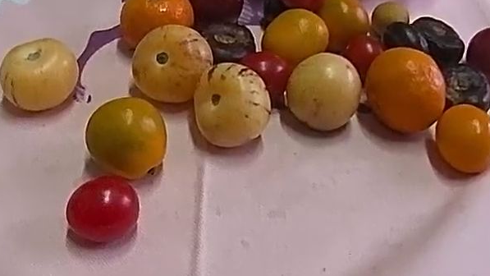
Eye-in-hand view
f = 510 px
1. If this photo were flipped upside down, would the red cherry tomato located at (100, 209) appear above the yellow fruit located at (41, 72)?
Yes.
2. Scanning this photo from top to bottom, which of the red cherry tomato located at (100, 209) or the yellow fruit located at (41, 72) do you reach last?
The red cherry tomato.
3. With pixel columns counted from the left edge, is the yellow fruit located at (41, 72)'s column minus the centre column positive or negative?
Negative.
